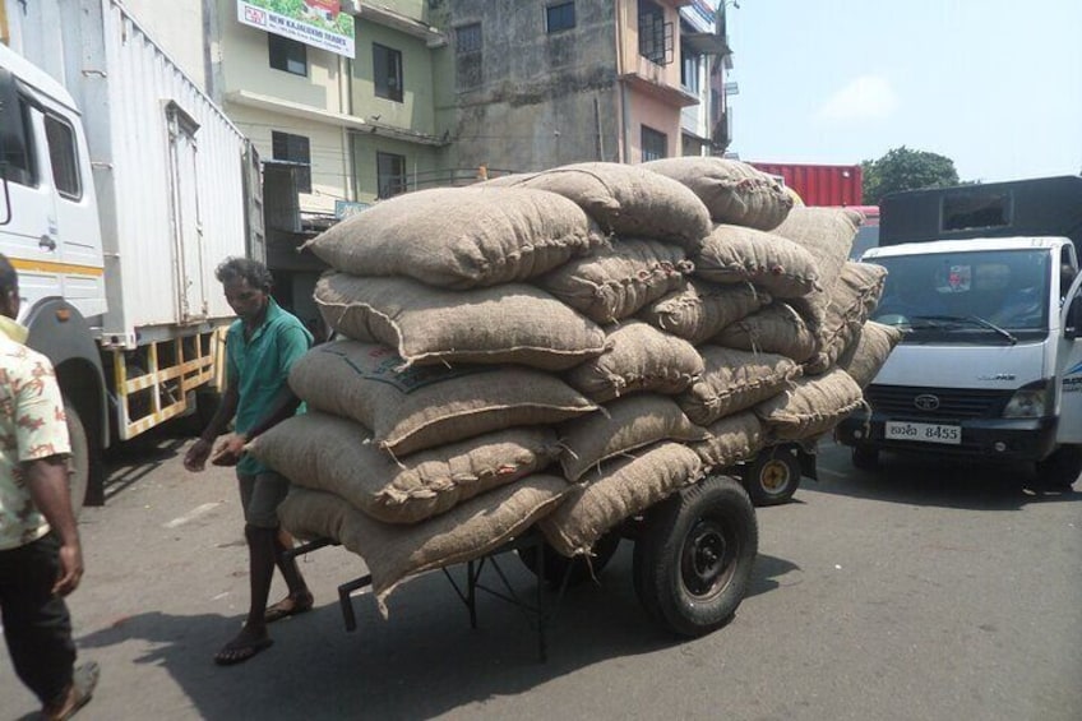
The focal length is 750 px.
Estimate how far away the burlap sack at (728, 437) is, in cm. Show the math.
Edge pixels: (700, 459), (761, 424)
True size ≈ 32.6 cm
Apparent size = √((761 − 700)² + (459 − 424)²) = 70 px
Depth = focal length × true size / apparent size = 750 × 32.6 / 70 = 349.3 cm
